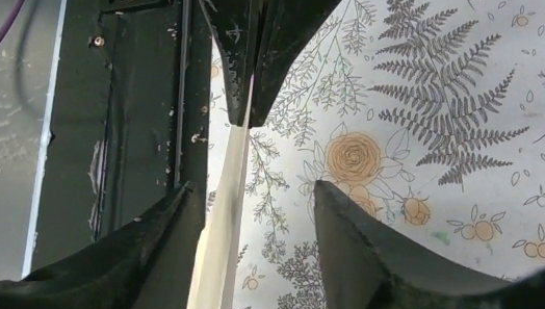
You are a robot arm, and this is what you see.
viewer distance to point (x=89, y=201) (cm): 37
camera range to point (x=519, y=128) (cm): 31
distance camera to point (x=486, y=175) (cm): 31
